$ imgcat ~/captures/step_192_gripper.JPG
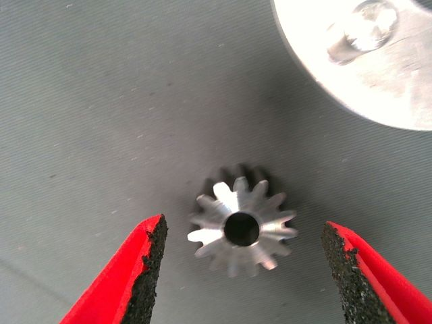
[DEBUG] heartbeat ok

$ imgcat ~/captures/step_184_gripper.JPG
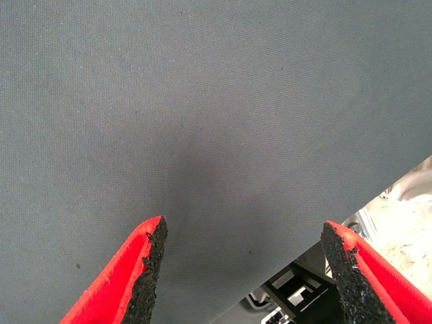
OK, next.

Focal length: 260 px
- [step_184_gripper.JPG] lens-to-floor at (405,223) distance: 133.1 cm
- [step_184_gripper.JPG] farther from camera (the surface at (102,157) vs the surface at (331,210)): The surface at (331,210)
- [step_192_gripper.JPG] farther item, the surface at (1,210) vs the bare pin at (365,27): The surface at (1,210)
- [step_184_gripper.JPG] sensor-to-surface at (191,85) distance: 15.6 cm
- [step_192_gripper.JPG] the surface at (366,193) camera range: 12.1 cm
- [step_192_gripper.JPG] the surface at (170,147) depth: 12.0 cm
